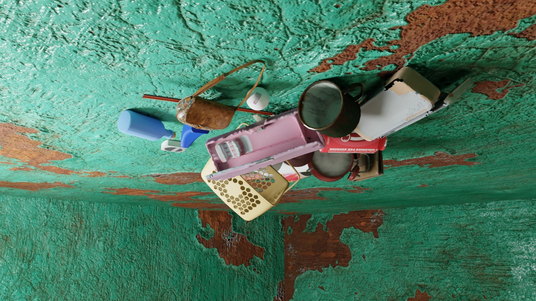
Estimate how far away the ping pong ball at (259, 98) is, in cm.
66.1
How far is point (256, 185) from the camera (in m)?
0.821
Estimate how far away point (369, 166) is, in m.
0.989
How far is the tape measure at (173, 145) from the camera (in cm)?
103.9
